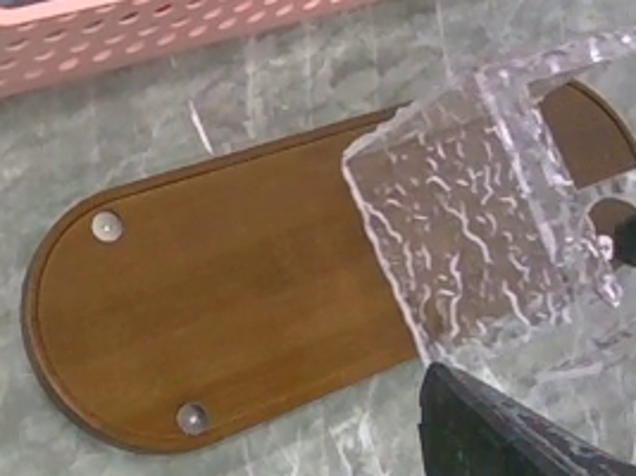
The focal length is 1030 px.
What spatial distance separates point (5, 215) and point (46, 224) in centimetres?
1.6

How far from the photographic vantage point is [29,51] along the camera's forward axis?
35.6 cm

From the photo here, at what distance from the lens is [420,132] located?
342 mm

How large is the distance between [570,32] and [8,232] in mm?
321

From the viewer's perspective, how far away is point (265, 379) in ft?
1.259

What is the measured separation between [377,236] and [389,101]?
0.422 ft

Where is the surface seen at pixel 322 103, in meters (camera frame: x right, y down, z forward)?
(0.000, -0.060, 0.470)

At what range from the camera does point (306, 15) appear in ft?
1.516

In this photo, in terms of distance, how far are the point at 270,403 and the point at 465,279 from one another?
87mm

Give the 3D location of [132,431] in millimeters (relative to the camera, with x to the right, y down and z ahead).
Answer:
(-66, 68, 353)

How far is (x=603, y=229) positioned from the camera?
13.02 inches

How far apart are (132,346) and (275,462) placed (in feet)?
0.265

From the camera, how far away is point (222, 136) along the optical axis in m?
0.440

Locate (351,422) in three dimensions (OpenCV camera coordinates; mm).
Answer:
(12, 76, 425)

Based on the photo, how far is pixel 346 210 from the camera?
0.424m

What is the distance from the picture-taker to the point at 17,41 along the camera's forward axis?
344 mm

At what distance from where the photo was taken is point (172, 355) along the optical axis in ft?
1.209
